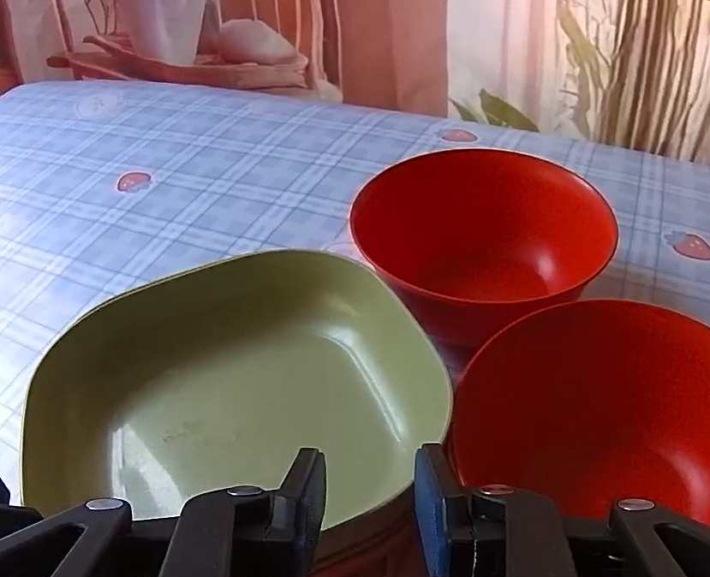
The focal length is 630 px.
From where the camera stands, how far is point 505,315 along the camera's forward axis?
0.235 metres

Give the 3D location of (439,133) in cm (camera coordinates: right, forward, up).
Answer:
(6.0, 44.7, 11.0)

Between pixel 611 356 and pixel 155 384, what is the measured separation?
170 mm

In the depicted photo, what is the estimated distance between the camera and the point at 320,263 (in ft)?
0.751

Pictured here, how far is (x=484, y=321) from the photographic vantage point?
239 mm

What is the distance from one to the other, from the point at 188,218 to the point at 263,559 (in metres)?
0.319

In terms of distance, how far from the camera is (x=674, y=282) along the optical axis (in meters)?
0.308

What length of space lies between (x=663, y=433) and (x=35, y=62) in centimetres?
91.4

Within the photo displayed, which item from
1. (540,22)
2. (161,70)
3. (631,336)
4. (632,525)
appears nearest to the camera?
(632,525)

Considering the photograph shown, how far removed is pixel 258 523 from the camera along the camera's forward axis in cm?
9.2

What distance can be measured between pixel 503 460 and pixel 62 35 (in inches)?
31.70

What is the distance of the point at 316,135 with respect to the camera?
17.96 inches

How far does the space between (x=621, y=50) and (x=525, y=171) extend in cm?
22.8

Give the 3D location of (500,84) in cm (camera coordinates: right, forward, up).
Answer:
(12.6, 53.1, 17.9)

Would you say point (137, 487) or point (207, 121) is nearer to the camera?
point (137, 487)

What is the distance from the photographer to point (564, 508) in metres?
0.214

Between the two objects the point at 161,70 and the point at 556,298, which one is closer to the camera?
the point at 556,298

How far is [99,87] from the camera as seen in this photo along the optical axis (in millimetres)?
586

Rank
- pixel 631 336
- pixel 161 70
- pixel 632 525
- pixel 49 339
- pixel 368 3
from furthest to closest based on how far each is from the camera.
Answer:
pixel 161 70
pixel 368 3
pixel 49 339
pixel 631 336
pixel 632 525

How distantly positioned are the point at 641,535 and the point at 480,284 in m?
0.243

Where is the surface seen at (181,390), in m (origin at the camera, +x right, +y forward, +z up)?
(-0.061, 0.219, -0.036)

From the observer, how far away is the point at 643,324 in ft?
0.734
